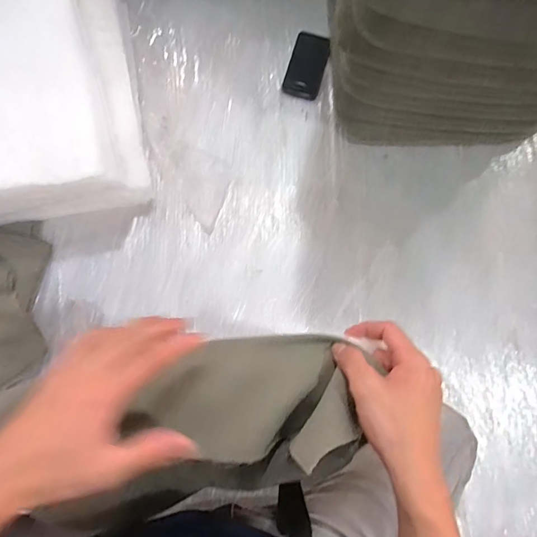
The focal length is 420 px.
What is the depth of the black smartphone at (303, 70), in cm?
94.9
